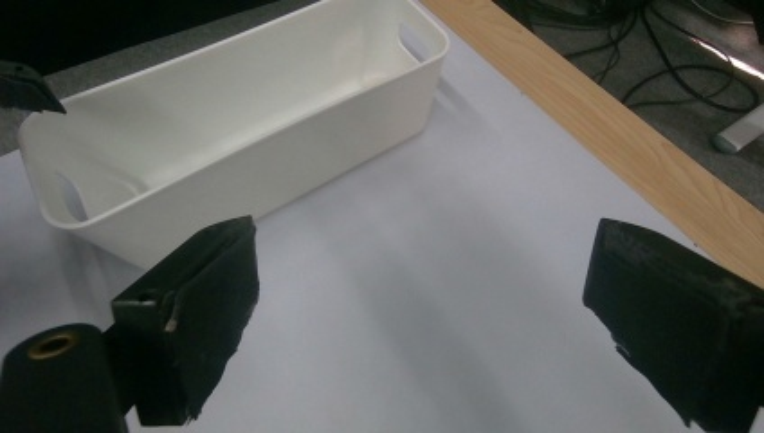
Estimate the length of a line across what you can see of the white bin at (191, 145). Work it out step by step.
Actual span ≈ 26.5 cm
Edge pixels: (42, 207), (446, 52)
Span in the image = √((446 - 42)² + (207 - 52)²) = 433 px
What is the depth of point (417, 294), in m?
0.293
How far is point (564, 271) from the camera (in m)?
0.304
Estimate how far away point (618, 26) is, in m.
1.406
